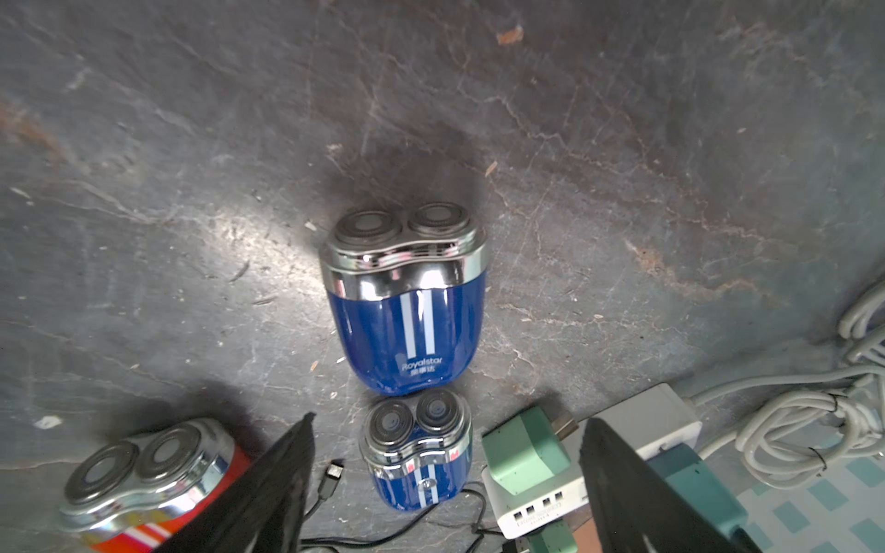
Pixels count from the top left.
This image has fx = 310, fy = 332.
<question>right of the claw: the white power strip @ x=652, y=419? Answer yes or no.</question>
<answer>Yes</answer>
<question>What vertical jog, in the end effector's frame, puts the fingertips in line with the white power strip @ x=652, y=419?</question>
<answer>Down: 4.0 inches</answer>
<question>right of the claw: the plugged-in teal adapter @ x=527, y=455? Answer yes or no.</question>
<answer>Yes</answer>
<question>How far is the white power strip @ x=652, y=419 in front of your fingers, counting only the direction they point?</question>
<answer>Approximately 3.5 inches</answer>
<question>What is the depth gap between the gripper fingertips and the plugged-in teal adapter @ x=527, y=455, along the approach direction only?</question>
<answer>Approximately 2.2 inches</answer>
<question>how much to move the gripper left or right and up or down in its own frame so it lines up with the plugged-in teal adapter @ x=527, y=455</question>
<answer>Right: 1.9 inches and down: 3.6 inches</answer>
